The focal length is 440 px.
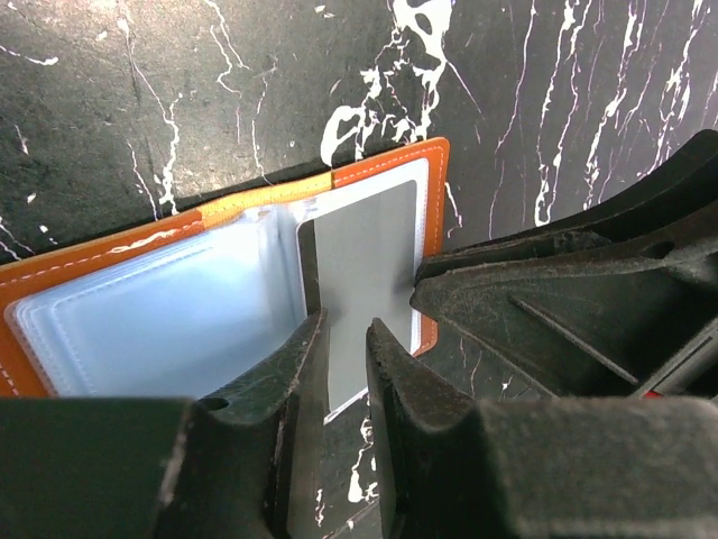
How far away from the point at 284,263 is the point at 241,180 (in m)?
0.03

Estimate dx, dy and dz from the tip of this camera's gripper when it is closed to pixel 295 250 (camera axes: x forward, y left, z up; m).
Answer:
(-0.005, 0.016, 0.026)

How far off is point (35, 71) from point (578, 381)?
0.603 feet

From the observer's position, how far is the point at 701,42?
29.8cm

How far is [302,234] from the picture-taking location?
0.14 meters

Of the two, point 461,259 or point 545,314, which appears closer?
point 545,314

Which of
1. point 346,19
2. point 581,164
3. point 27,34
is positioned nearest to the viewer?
point 27,34

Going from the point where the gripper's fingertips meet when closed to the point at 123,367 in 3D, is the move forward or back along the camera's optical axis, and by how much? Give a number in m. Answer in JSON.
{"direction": "back", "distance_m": 0.027}

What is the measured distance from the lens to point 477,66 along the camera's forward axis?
0.569 ft

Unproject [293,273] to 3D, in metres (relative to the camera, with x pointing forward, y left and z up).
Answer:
(0.147, 0.019, 0.000)

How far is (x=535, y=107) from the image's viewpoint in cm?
20.8

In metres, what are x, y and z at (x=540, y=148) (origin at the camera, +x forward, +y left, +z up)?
(0.223, -0.097, 0.063)

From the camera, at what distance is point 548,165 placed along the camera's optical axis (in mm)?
234

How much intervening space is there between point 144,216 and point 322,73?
6.7 cm

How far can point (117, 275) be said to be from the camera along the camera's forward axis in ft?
0.37

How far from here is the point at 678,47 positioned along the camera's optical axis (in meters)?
0.28

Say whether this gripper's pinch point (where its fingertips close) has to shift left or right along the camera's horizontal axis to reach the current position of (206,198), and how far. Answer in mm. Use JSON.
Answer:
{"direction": "left", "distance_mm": 39}

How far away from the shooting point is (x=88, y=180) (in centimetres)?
10.5

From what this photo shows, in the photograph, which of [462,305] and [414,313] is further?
[414,313]

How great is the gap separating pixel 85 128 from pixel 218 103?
3.3 cm

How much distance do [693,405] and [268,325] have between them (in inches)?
4.97

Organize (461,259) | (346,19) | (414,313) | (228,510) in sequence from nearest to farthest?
(228,510)
(346,19)
(461,259)
(414,313)

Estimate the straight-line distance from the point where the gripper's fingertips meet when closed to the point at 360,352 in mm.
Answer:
41

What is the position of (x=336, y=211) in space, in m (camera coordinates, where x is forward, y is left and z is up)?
(0.149, 0.005, 0.020)

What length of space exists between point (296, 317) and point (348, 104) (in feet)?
0.24

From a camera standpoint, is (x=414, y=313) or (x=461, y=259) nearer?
(x=461, y=259)

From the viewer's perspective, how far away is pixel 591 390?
157 millimetres
